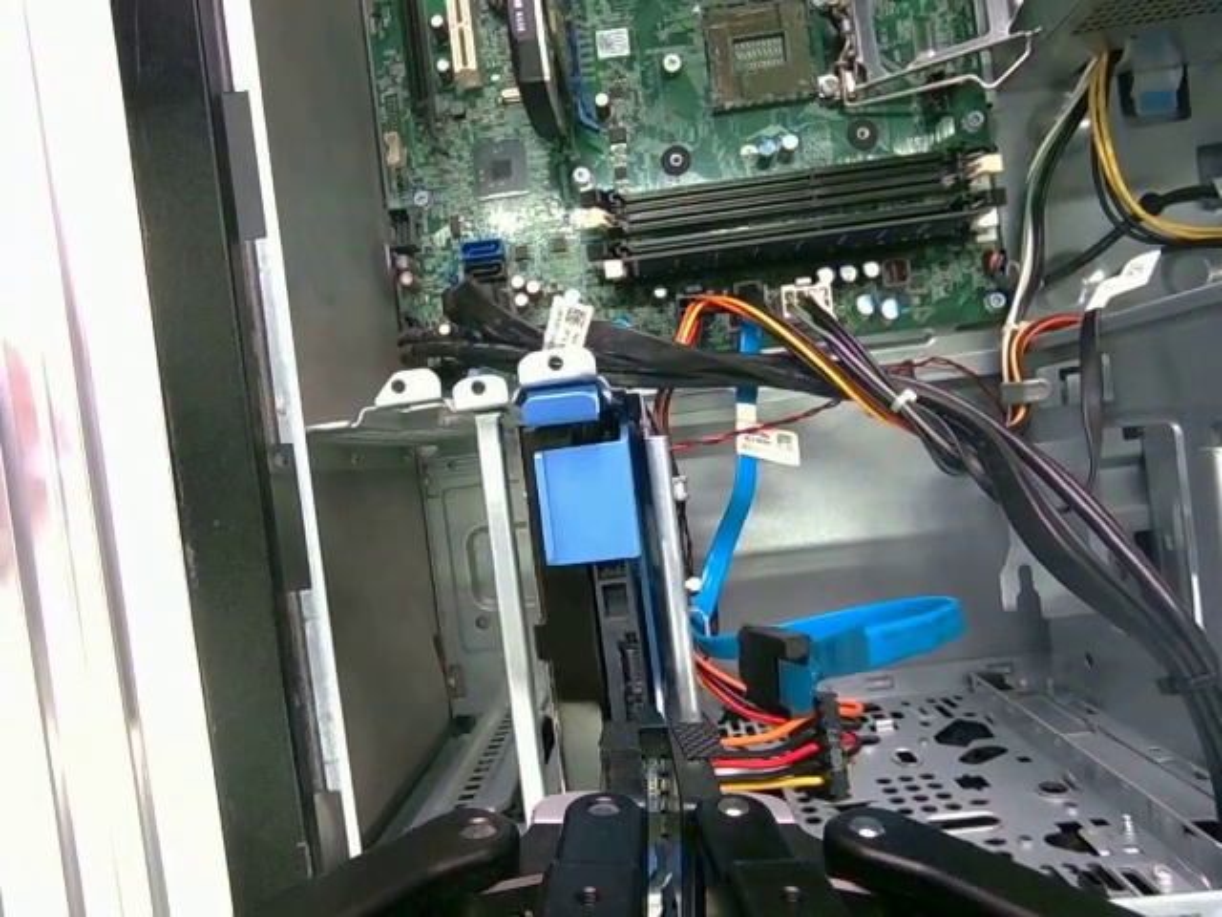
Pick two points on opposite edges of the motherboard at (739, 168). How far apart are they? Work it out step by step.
Actual size ≈ 24.3 cm
Endpoints: (384, 168), (999, 168)
Size in the image = 999 − 384 = 615 px
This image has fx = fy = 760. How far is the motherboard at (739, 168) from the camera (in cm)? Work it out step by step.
Distance from the camera = focal length × actual size / size in the image = 760 × 24.3 / 615 = 30.0 cm
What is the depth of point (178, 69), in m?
0.16
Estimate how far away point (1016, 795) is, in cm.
22.5
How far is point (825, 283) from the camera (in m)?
0.28
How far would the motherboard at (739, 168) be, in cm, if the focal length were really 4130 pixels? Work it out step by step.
Distance from the camera = focal length × actual size / size in the image = 4130 × 24.3 / 615 = 163.2 cm
